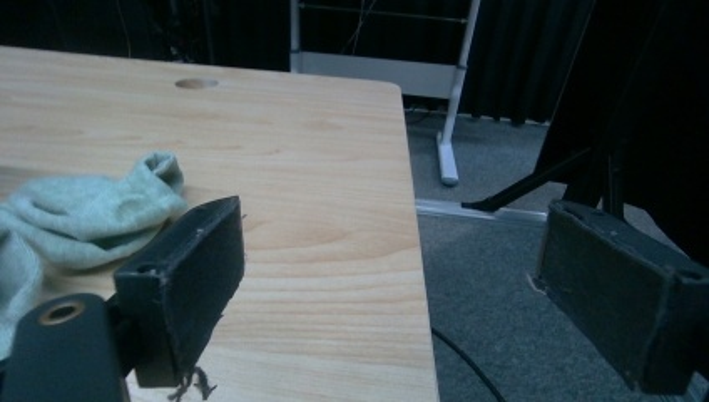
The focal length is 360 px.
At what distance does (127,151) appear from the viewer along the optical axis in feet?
0.92

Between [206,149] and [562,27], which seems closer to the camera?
[206,149]

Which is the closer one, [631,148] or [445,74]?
[631,148]

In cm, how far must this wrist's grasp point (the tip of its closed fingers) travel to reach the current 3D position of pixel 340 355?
6.8

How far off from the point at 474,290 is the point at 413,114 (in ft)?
4.46

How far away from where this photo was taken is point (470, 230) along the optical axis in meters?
1.25

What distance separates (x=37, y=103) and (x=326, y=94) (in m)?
0.29

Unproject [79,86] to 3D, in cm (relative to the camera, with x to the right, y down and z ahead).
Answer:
(-30.7, -12.8, 40.4)

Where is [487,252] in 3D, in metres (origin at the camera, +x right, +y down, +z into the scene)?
(0.425, 0.164, 1.156)

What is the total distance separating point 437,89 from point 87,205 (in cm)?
150.7

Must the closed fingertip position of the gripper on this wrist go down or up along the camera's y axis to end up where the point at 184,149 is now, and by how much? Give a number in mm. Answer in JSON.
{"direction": "up", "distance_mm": 47}

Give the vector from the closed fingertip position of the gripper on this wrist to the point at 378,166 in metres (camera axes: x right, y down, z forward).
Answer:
(0.011, -0.034, 0.181)

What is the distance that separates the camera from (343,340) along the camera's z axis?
153 mm

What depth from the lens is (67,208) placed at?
19.2 cm

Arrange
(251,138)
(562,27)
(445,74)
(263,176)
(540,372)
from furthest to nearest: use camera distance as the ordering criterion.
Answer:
(562,27)
(445,74)
(540,372)
(251,138)
(263,176)

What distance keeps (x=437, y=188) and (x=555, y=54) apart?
108.0 centimetres

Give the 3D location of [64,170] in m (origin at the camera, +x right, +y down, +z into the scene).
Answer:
(-0.201, -0.021, 0.251)

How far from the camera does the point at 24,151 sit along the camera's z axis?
0.27 m

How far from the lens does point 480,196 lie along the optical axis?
1.42 m

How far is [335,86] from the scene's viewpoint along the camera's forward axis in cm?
48.3

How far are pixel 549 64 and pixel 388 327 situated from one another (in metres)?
2.14

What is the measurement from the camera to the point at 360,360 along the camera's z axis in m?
0.15

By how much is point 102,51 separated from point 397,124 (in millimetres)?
1612

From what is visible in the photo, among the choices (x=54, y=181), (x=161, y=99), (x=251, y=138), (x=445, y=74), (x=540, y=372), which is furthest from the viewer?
(x=445, y=74)

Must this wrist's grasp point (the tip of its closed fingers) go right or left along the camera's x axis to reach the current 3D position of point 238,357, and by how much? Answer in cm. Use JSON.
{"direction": "left", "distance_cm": 5.4}

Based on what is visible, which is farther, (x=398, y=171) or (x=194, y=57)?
(x=194, y=57)

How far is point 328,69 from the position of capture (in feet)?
4.71
